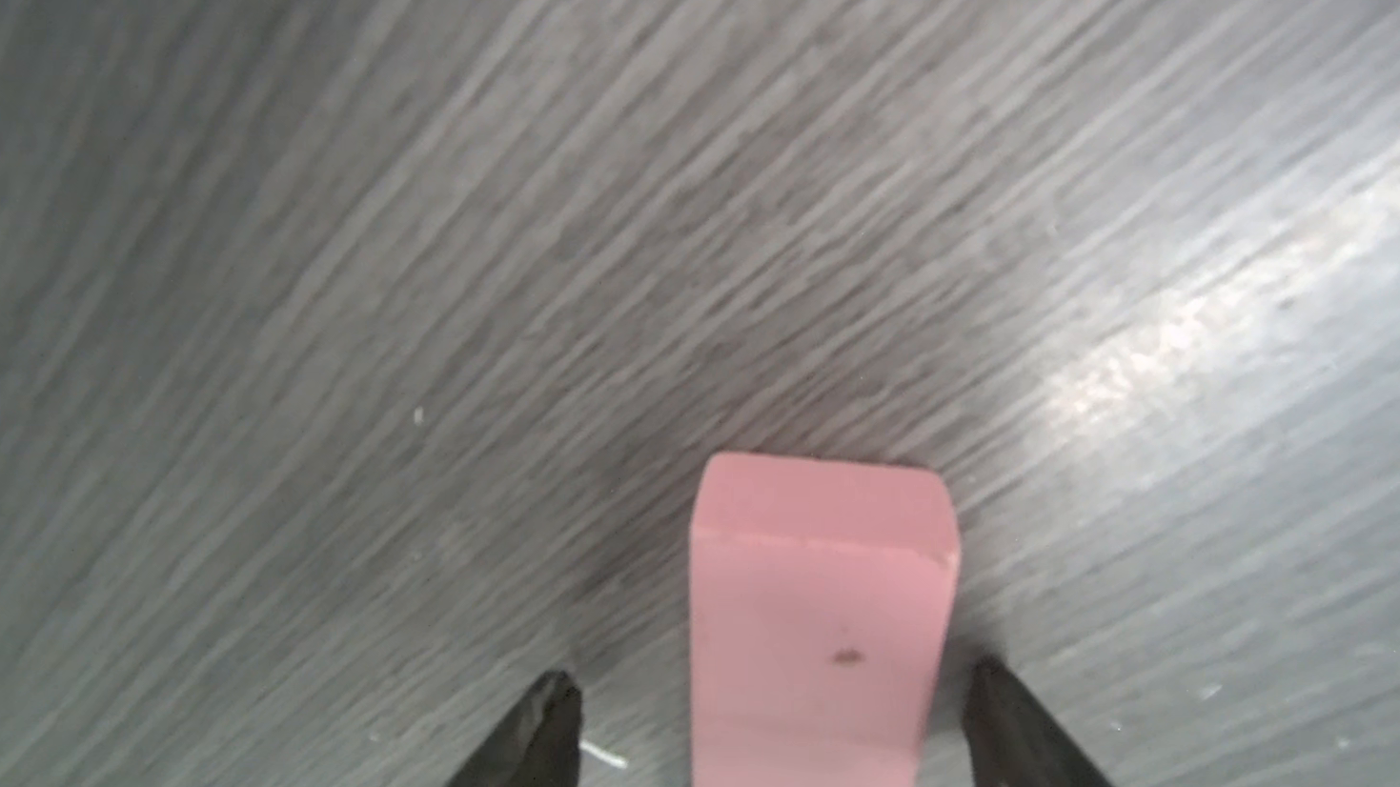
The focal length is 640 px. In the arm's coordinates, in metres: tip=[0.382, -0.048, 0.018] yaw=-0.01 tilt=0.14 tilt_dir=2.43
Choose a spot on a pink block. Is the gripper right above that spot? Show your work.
Pink block: at (817, 670)
Spot straight below the gripper: (764, 712)
Gap right in the picture ≈ 0.008 m
Gap up in the picture ≈ 0.025 m
Picture right, in the arm's axes = (cos(yaw), sin(yaw)) = (cos(-0.01), sin(-0.01)) = (1.000, -0.010)
Picture up, in the arm's axes = (-sin(yaw), cos(yaw)) = (0.010, 1.000)
Move = gap right × picture right + gap up × picture up = 0.008 × (1.000, -0.010) + 0.025 × (0.010, 1.000) = (0.008, 0.025) m
Target = tip + move = (0.382, -0.048) + (0.008, 0.025) = (0.390, -0.023) m
Distance to move = √(0.008² + 0.025²) = 0.026 m
Lined up (within 0.02 m)? 0.026 ≥ 0.02, so no
